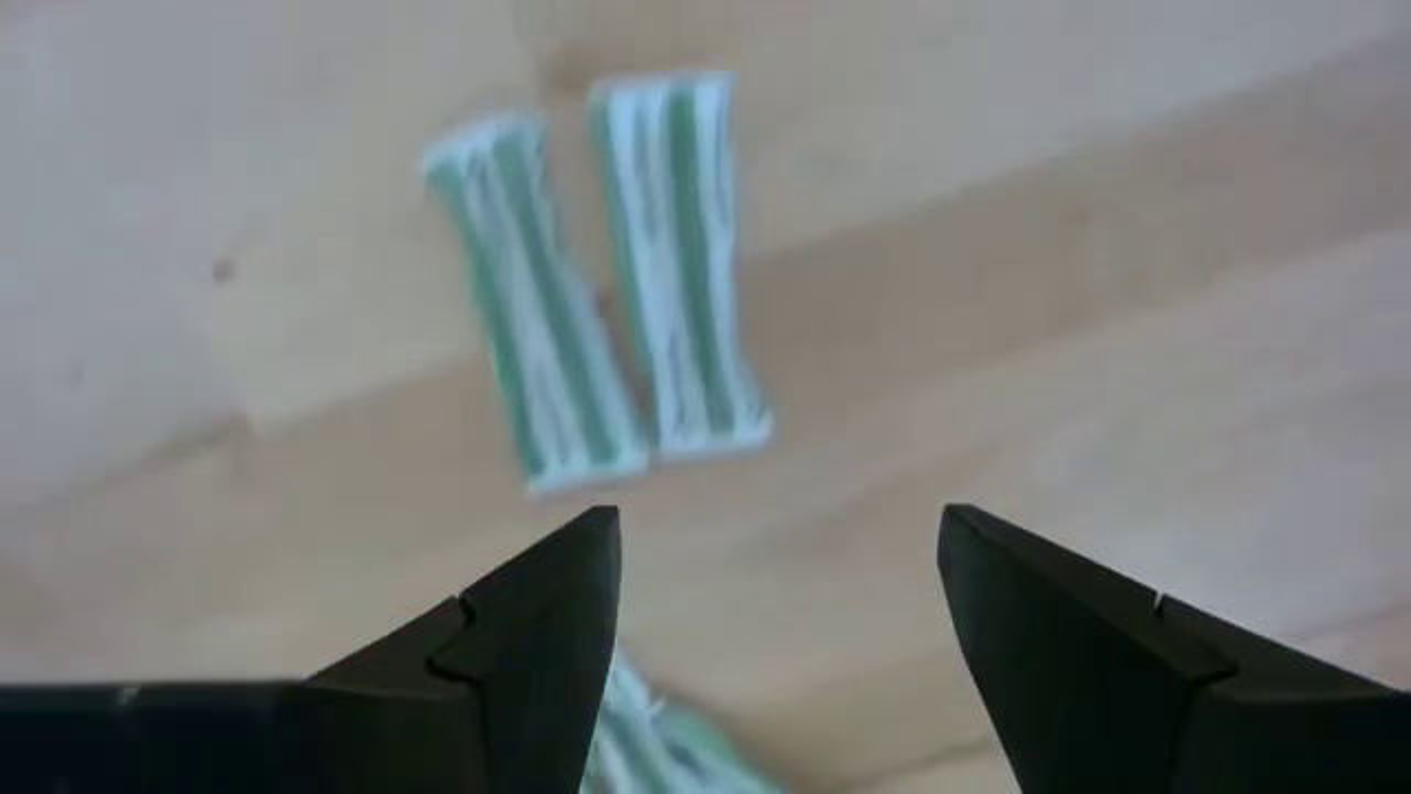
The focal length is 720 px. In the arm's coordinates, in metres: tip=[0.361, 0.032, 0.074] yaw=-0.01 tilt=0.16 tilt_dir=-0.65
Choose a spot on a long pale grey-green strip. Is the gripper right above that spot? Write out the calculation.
Long pale grey-green strip: at (512, 151)
Going straight down, the gripper lands at: (713, 351)
Offset right in the picture ≈ -0.043 m
Offset up in the picture ≈ 0.049 m
Picture right, in the arm's axes = (cos(yaw), sin(yaw)) = (cos(-0.01), sin(-0.01)) = (1.000, -0.010)
Picture up, in the arm's axes = (-sin(yaw), cos(yaw)) = (0.010, 1.000)
Move = offset right · picture right + offset up · picture up = -0.043 · (1.000, -0.010) + 0.049 · (0.010, 1.000) = (-0.043, 0.049) m
Target = tip + move = (0.361, 0.032) + (-0.043, 0.049) = (0.318, 0.081) m
Length of the move = √((-0.043)² + 0.049²) = 0.065 m
Lined up (within 0.02 m)? 0.065 ≥ 0.02, so no
